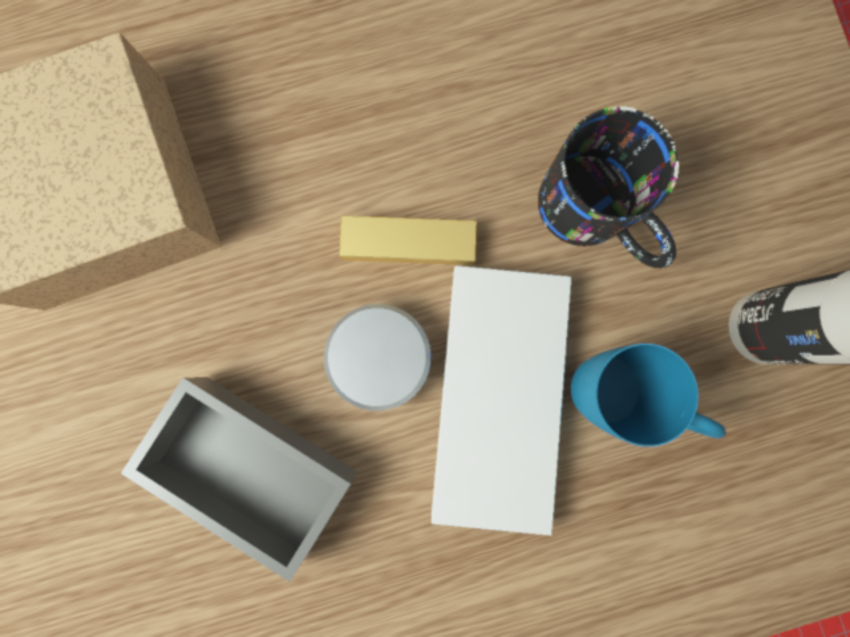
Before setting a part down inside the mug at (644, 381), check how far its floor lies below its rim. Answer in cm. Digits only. 9.3
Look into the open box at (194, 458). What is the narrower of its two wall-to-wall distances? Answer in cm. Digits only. 6.9
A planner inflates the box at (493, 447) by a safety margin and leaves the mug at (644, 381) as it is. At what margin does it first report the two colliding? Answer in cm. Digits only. 1.0
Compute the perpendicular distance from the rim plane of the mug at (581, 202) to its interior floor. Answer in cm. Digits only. 9.1
